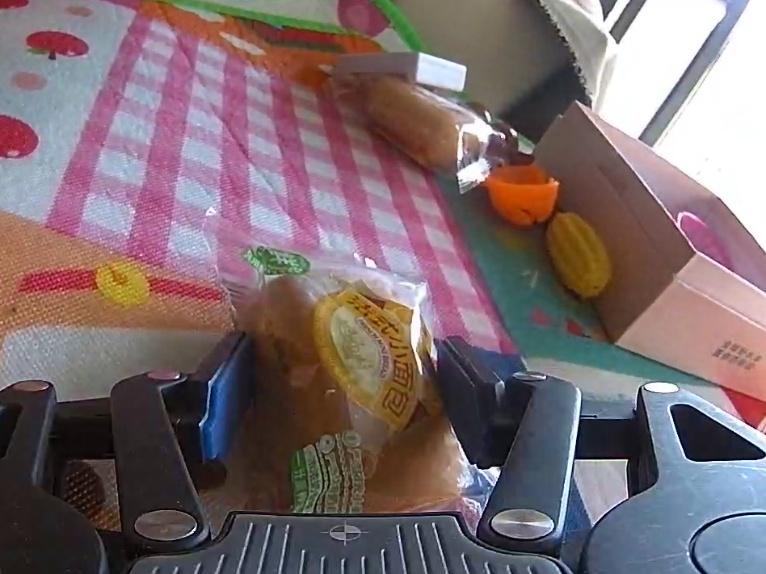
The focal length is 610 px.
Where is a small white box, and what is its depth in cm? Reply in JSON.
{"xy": [406, 67], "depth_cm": 36.1}
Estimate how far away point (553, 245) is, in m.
0.34
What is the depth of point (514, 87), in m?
0.55
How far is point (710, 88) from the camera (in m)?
2.49
